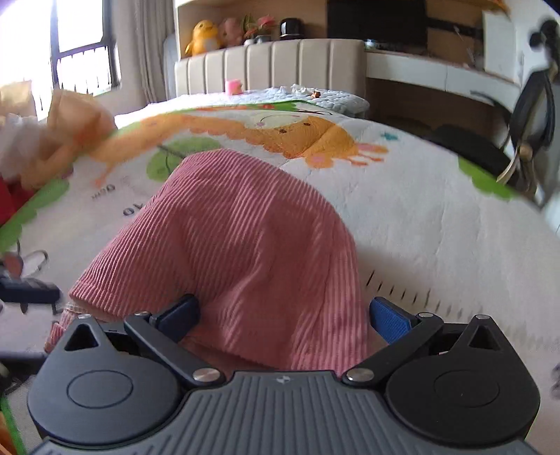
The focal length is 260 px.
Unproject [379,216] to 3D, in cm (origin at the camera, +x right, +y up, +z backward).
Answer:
(10.5, 2.5, -27.2)

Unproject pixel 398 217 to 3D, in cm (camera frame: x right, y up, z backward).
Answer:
(12.5, 2.4, -26.8)

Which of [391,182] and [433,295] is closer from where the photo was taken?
[433,295]

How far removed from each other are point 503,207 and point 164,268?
41.4 cm

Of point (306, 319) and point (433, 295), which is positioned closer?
point (306, 319)

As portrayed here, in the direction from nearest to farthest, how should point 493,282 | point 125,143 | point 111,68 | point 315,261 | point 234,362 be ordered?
point 234,362, point 315,261, point 493,282, point 125,143, point 111,68

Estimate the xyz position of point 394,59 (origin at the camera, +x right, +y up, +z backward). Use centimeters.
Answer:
(59.0, 96.0, -106.0)

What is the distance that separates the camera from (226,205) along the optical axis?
166mm

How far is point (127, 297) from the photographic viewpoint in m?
0.112

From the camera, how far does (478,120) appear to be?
1.278 meters

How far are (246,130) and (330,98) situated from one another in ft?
2.354

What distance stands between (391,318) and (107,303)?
0.447 ft

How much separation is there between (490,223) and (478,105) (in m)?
1.676

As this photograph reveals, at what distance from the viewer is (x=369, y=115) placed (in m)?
1.378

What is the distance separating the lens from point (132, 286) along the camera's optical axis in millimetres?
115

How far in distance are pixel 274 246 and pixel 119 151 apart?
17.82 inches

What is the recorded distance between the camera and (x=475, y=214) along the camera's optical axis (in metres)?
0.267

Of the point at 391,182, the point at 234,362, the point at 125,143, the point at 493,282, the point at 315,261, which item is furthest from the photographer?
the point at 125,143

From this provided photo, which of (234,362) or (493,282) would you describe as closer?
(234,362)

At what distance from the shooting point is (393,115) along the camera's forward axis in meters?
1.550

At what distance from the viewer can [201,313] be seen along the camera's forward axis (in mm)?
132

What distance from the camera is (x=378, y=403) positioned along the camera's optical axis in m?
0.047

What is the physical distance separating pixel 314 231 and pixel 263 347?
7.9 cm
